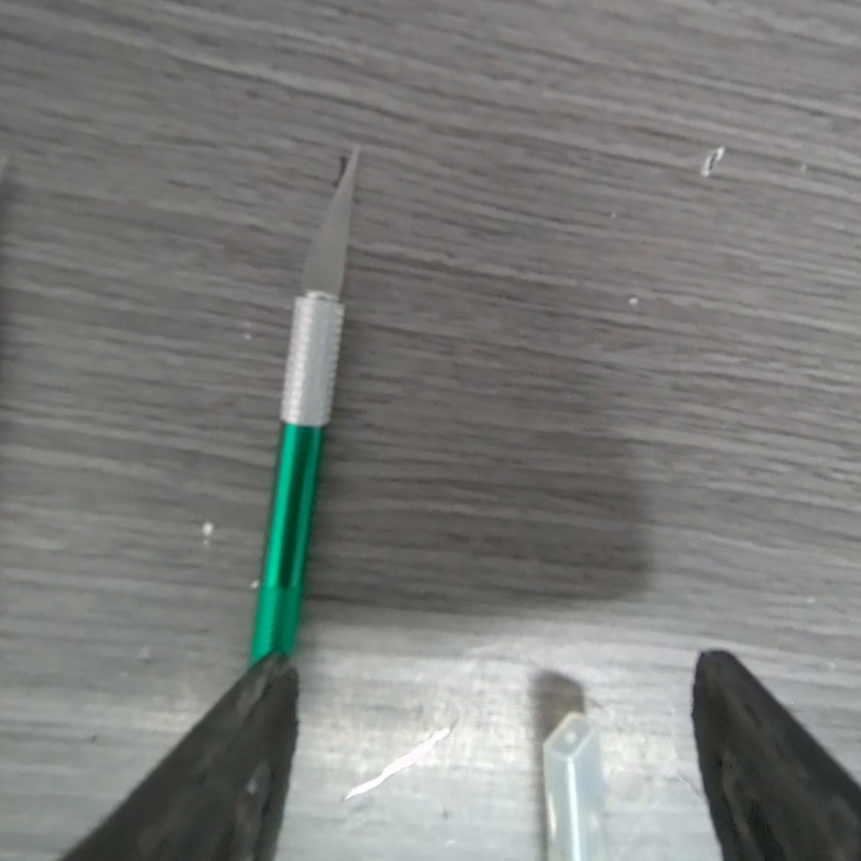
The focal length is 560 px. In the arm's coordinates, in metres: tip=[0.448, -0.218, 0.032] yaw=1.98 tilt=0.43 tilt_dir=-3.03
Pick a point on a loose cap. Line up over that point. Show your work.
Loose cap: at (574, 783)
Spot straight below the gripper: (477, 655)
Error right in the picture ~ 0.017 m
Error up in the picture ~ -0.021 m
Picture right, in the arm's axes = (cos(yaw), sin(yaw)) = (cos(1.98), sin(1.98)) = (-0.398, 0.917)
Picture up, in the arm's axes = (-sin(yaw), cos(yaw)) = (-0.917, -0.398)
Move = error right * picture right + error up * picture up = 0.017 * (-0.398, 0.917) + (-0.021) * (-0.917, -0.398) = (0.012, 0.024) m
Goal = tip + move = (0.448, -0.218) + (0.012, 0.024) = (0.460, -0.194) m
Distance to move = sqrt(0.012**2 + 0.024**2) = 0.027 m
Lined up already (within 0.02 m)? 0.027 >= 0.02, so no
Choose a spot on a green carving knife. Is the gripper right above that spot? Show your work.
Green carving knife: at (290, 532)
Spot straight below the gripper: (477, 655)
Error right in the picture ~ -0.034 m
Error up in the picture ~ 0.025 m
Picture right, in the arm's axes = (cos(yaw), sin(yaw)) = (cos(1.98), sin(1.98)) = (-0.398, 0.917)
Picture up, in the arm's axes = (-sin(yaw), cos(yaw)) = (-0.917, -0.398)
Move = error right * picture right + error up * picture up = -0.034 * (-0.398, 0.917) + 0.025 * (-0.917, -0.398) = (-0.009, -0.041) m
Goal = tip + move = (0.448, -0.218) + (-0.009, -0.041) = (0.439, -0.259) m
Distance to move = sqrt((-0.009)**2 + (-0.041)**2) = 0.042 m
Lined up (within 0.02 m)? 0.042 >= 0.02, so no
